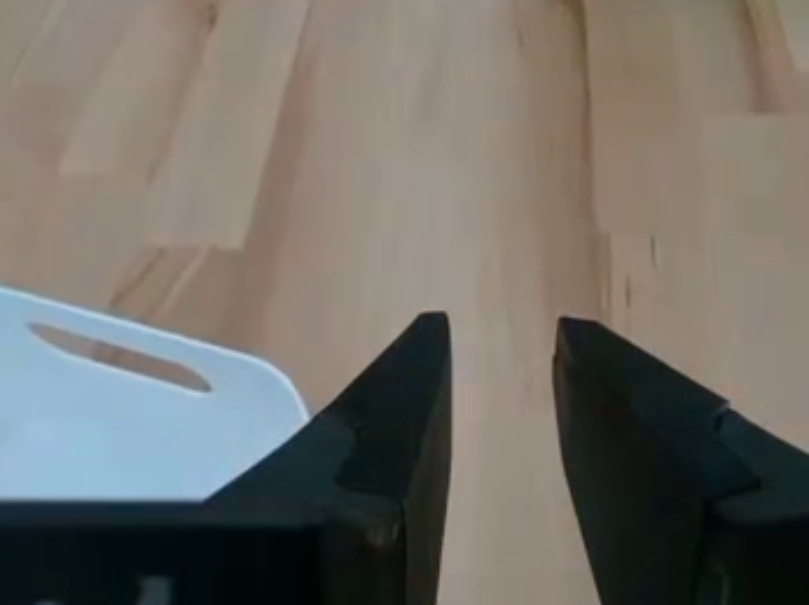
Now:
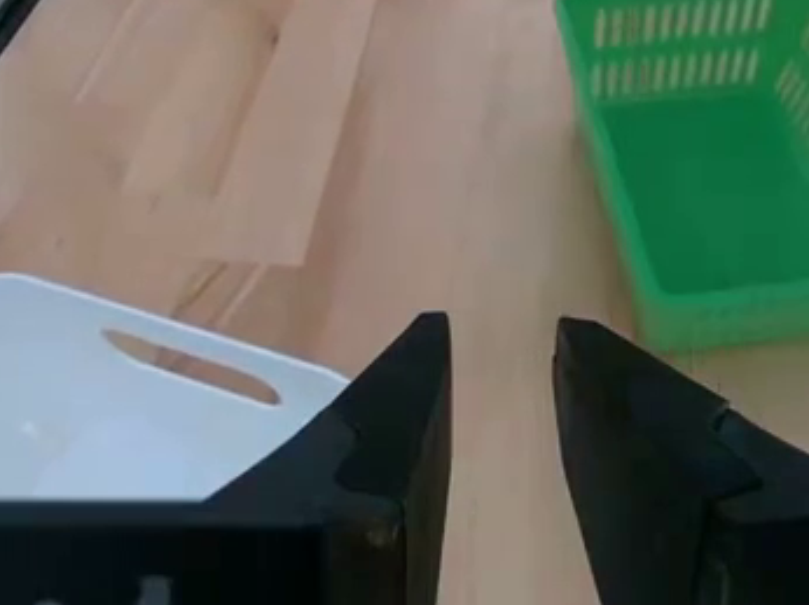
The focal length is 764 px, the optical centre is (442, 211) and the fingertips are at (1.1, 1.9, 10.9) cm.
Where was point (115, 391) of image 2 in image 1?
[47, 386]
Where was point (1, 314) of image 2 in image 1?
out of view
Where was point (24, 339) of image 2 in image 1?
out of view
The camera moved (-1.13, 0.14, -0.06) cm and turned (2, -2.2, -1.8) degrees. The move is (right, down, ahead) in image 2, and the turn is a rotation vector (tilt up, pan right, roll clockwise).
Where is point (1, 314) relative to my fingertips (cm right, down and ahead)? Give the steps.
Match in image 1: out of view, so can't triangulate
Estimated depth ≈ 21.6 cm
Right of the camera = (x − centre x) × depth ÷ focal length = (1 − 442) × 21.6 ÷ 764 = -12.5 cm
Down from the camera = (y − centre y) × depth ÷ focal length = (314 − 211) × 21.6 ÷ 764 = 2.9 cm
Offset = (right, down, depth) − fingertips = (-12.5, 2.9, 21.6) − (1.1, 1.9, 10.9) = (-13.6, 1.0, 10.7) cm
Between the fingers? no
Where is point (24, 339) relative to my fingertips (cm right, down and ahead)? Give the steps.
Match in image 1: out of view, so can't triangulate
Estimated depth ≈ 22.8 cm
Right of the camera = (x − centre x) × depth ÷ focal length = (24 − 442) × 22.8 ÷ 764 = -12.5 cm
Down from the camera = (y − centre y) × depth ÷ focal length = (339 − 211) × 22.8 ÷ 764 = 3.8 cm
Offset = (right, down, depth) − fingertips = (-12.5, 3.8, 22.8) − (1.1, 1.9, 10.9) = (-13.6, 1.9, 11.9) cm
Between the fingers? no
